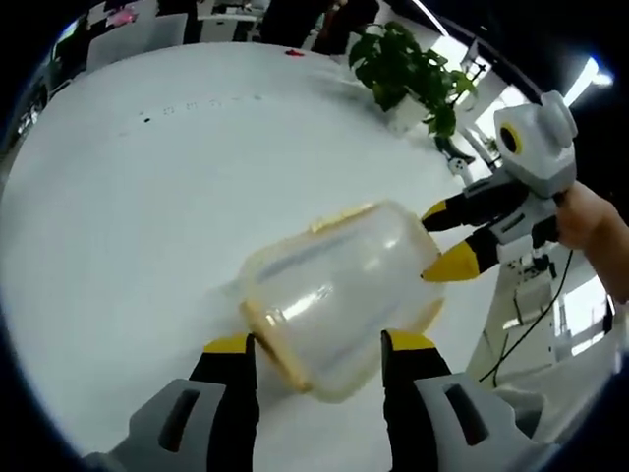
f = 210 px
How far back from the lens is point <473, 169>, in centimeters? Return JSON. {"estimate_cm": 76.8}
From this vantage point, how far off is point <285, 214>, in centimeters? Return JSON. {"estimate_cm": 23.0}
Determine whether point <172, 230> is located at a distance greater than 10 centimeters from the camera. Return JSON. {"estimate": true}
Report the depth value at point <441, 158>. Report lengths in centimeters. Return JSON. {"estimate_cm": 57.6}
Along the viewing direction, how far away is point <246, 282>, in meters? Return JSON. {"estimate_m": 0.173}
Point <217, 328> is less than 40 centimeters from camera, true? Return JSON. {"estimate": true}
